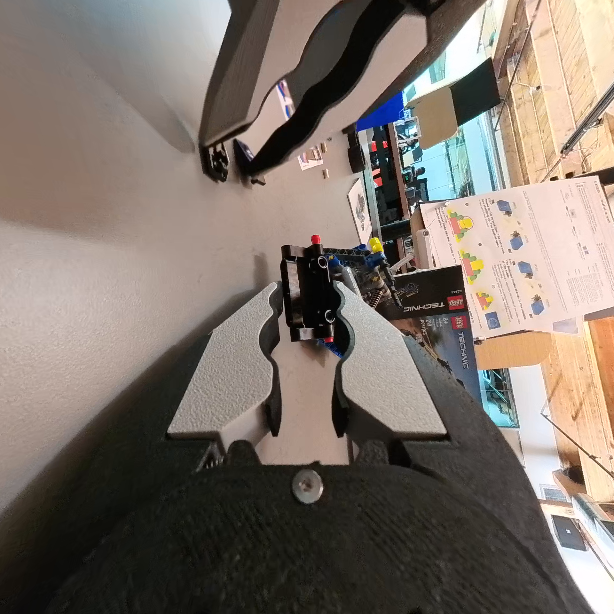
If I'm looking through this camera, how far away is the point at (401,26)?
10.6 cm
Say how far the point at (600,124) is from the point at (342,337).
573.3 cm
From this vantage point, how far off is the point at (344,68)?
11.9 cm
Could you check if the point at (342,337) is closer to the camera than 20 cm? Write 1 for yes and 0 for no.
1
